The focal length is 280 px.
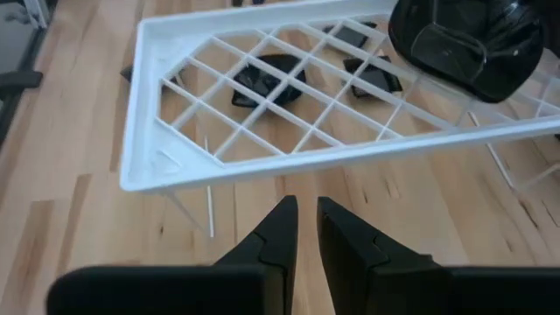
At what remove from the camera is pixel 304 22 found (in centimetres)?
21.5

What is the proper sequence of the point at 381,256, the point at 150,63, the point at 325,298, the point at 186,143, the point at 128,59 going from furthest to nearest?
the point at 128,59, the point at 325,298, the point at 150,63, the point at 186,143, the point at 381,256

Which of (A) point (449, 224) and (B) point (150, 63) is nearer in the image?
(B) point (150, 63)

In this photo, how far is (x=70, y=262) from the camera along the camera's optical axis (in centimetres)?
27.2

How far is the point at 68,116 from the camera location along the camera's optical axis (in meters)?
0.349

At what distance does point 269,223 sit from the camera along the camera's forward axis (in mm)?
80

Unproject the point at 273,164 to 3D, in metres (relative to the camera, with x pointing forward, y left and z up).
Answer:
(0.150, 0.005, -0.003)

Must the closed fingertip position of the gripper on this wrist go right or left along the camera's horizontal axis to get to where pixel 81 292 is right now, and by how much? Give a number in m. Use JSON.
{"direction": "left", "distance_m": 0.036}

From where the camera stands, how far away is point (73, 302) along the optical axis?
3.6cm

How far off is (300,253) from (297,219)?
0.204 metres

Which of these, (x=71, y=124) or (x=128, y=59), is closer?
(x=71, y=124)

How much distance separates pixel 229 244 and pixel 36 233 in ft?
0.650

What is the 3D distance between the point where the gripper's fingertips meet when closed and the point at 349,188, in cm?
20.8

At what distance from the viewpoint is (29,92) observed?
36.7 cm

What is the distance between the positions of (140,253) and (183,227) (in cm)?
4.6

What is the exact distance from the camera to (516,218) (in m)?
0.291

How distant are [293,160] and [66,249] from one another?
0.879 feet

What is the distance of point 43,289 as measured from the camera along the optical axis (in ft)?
0.856

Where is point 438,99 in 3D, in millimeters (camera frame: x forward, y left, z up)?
(363, -201, 77)

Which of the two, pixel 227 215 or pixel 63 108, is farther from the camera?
pixel 63 108

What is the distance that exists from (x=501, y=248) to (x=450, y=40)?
229mm

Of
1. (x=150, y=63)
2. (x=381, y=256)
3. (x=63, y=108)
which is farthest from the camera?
(x=63, y=108)

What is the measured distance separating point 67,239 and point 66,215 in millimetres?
26

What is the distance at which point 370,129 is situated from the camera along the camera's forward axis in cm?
34.1

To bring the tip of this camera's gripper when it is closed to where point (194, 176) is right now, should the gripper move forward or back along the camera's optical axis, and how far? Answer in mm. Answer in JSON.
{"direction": "forward", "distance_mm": 34}

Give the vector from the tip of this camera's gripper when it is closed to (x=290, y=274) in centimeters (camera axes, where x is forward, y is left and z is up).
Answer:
(-4.4, 0.9, -0.8)

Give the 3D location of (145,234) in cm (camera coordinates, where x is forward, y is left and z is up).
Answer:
(28.4, 13.9, -7.6)
